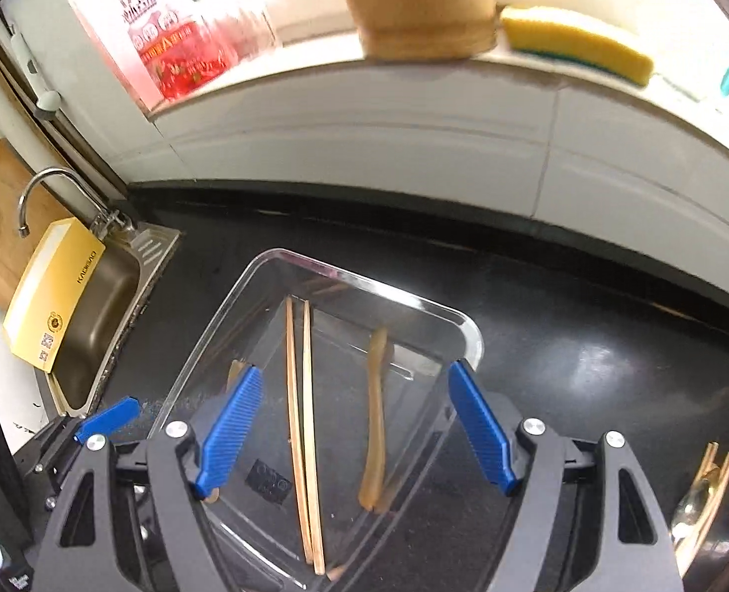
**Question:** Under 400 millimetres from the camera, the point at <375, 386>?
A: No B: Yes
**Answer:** B

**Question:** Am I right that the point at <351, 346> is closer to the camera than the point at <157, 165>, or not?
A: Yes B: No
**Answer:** A

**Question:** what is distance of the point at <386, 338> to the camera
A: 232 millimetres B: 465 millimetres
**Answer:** A

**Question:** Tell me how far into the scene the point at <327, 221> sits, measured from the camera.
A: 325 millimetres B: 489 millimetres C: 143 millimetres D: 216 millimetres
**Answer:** A

